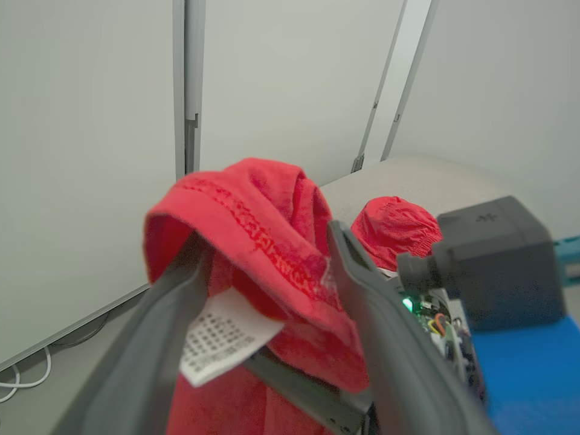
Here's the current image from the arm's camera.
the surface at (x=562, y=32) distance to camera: 97 centimeters
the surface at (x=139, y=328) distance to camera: 7 centimeters
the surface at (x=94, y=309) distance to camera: 66 centimeters
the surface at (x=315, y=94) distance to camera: 103 centimeters
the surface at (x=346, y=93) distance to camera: 120 centimeters
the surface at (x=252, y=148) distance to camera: 88 centimeters
